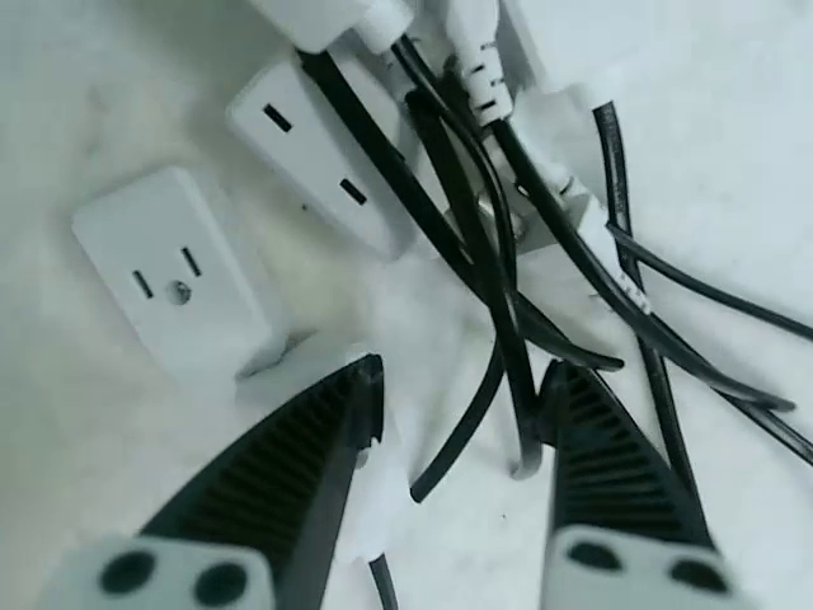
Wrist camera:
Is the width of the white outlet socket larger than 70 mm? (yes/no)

No

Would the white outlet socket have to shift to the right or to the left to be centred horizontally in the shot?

Right

